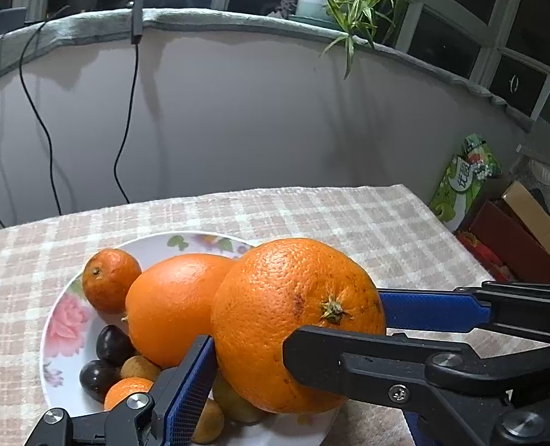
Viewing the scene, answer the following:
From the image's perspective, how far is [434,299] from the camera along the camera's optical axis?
12.1 cm

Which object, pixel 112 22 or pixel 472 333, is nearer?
pixel 472 333

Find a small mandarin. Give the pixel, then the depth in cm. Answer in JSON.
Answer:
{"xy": [109, 279], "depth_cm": 15.5}

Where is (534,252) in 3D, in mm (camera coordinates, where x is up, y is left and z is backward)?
(-52, -618, -549)

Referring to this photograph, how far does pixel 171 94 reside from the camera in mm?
404

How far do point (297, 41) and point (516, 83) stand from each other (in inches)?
71.69

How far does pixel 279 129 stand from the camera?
19.94 inches

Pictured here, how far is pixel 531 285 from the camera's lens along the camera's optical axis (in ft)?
0.340

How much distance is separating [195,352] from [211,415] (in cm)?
5.9

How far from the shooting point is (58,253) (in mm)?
225

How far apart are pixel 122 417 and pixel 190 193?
0.474 meters

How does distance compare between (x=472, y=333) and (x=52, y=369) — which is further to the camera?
(x=472, y=333)

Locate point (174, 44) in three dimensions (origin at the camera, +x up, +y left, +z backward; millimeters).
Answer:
(246, 140, -357)

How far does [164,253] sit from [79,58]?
32.3 cm

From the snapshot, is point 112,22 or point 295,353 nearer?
point 295,353

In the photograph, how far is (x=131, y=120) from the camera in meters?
0.401

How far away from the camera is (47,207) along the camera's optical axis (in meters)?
0.410

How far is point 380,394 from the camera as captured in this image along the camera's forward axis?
0.061 m
